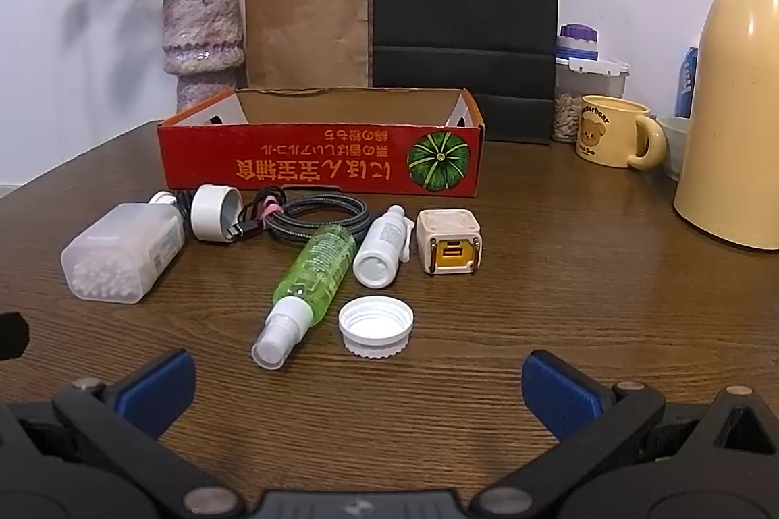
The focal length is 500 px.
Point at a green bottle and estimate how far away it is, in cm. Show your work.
Location: (304, 294)
Endpoints: (280, 283), (325, 313)
Span in the image = sqrt((325 - 280)^2 + (313 - 283)^2) = 54 px
Real span ≈ 3.2 cm
Depth = focal length * real span / span in the image = 500 * 3.2 / 54 = 29.6 cm
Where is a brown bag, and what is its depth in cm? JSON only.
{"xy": [308, 19], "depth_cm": 71.9}
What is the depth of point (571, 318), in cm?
29.9
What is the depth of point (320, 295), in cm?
29.2
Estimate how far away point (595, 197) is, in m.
0.49
